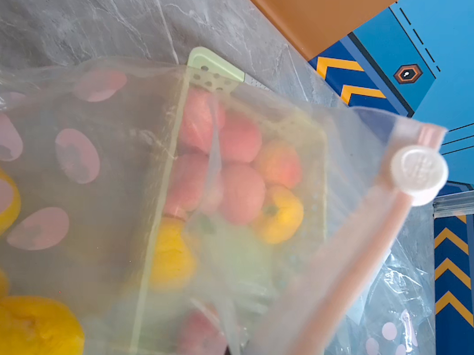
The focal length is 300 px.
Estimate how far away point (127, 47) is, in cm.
33.3
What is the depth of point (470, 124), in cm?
62.2
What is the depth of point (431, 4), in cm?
45.0
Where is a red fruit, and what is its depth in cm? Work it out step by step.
Position in the image: (196, 127)
Endpoints: (195, 148), (210, 92)
Size in pixels = sqrt((210 - 195)^2 + (148 - 92)^2) = 58 px
Physical size ≈ 5.8 cm
Depth = focal length * physical size / size in pixels = 300 * 5.8 / 58 = 30.0 cm
